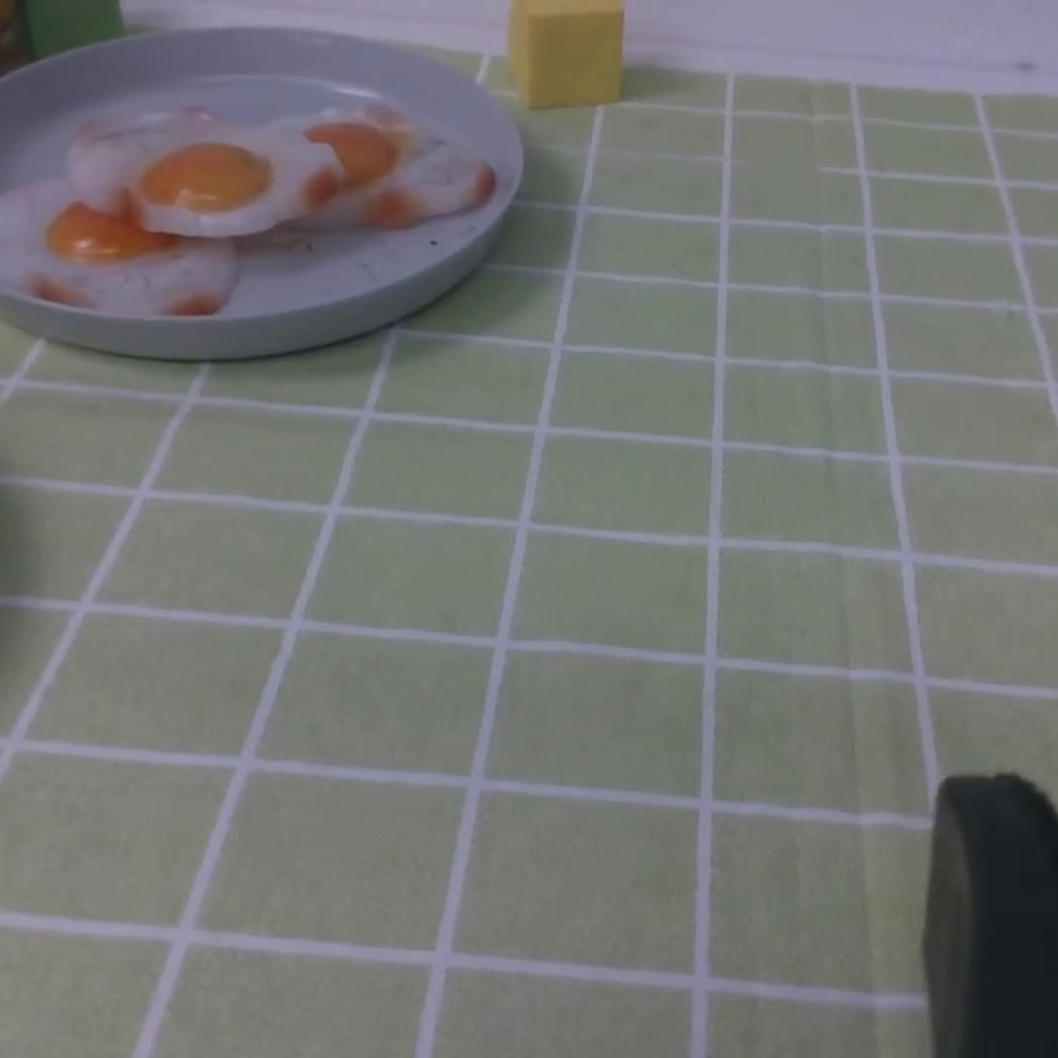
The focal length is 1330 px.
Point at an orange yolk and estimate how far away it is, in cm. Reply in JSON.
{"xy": [210, 178], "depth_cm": 40.3}
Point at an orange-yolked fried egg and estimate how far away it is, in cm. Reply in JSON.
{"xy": [60, 247], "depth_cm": 39.8}
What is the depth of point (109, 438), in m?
0.349
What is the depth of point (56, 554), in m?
0.317
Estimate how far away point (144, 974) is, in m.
0.242
